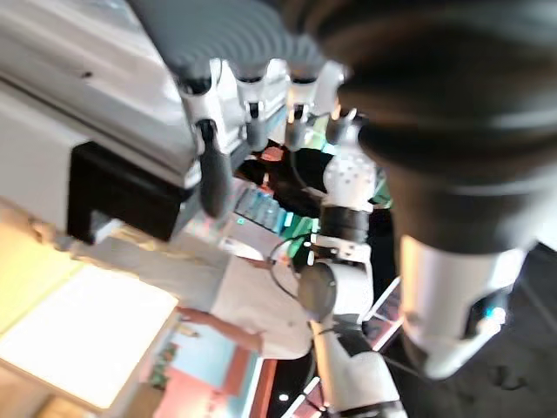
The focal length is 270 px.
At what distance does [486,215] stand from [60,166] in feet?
0.466

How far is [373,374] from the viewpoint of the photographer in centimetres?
31.3

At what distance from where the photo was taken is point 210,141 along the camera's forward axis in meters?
0.102

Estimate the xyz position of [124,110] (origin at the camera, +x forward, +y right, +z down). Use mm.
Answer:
(118, -69, -49)

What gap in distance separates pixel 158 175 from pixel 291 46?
0.233ft

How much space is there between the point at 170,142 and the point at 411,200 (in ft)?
0.316

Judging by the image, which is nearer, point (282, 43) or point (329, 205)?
point (282, 43)

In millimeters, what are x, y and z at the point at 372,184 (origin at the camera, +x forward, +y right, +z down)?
(346, 112, -52)

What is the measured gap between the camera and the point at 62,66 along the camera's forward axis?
0.123m

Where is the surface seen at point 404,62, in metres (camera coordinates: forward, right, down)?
(0.052, 0.023, -0.031)

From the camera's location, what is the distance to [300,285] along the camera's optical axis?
34.7 cm

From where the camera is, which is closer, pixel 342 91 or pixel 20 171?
pixel 342 91

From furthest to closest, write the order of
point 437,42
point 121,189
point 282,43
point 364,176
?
1. point 364,176
2. point 121,189
3. point 282,43
4. point 437,42

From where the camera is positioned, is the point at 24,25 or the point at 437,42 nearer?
the point at 437,42

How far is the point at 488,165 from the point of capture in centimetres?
5.3

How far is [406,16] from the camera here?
47 mm

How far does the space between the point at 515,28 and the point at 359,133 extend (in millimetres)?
34

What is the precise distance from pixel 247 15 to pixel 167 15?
0.063 feet

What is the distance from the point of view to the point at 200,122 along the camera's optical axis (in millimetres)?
96

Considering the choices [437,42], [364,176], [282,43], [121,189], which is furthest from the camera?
[364,176]

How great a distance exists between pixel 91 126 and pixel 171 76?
4.8 centimetres

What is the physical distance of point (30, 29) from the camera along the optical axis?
0.130 meters

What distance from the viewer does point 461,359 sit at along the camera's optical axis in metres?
0.102
